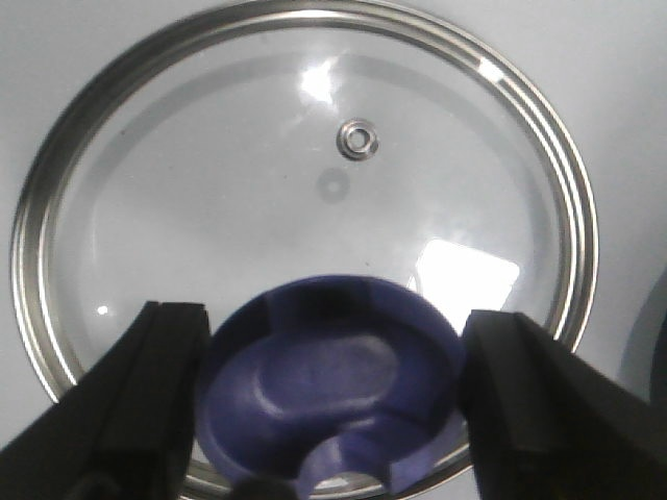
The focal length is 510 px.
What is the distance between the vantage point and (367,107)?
15.6cm

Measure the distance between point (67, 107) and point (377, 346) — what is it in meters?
0.116

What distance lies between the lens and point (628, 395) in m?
0.078

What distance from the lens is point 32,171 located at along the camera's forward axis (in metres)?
0.155

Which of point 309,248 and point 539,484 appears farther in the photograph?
point 309,248

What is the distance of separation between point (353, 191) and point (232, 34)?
0.192 ft

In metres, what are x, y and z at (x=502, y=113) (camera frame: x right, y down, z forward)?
(0.052, -0.035, 0.158)

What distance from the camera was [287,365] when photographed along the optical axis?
0.101 metres

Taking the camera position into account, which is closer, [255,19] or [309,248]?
[255,19]

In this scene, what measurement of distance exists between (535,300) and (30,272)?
166 millimetres

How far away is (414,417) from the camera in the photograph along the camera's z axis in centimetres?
10.2

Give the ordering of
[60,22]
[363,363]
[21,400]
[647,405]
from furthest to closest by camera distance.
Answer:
[21,400]
[60,22]
[363,363]
[647,405]

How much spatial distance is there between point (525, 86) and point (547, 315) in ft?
0.259

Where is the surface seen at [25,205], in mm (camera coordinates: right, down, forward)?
(-94, -6, 157)

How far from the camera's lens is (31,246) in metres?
0.159

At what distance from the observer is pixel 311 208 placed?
16.5 cm

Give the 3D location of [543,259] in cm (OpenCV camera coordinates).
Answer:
(7.1, 1.1, 17.4)

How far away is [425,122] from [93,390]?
0.117 m

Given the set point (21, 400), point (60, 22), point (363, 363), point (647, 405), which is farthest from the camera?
point (21, 400)

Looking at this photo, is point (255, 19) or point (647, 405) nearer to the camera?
point (647, 405)

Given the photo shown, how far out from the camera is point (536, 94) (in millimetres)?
156

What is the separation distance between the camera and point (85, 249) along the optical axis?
165 mm
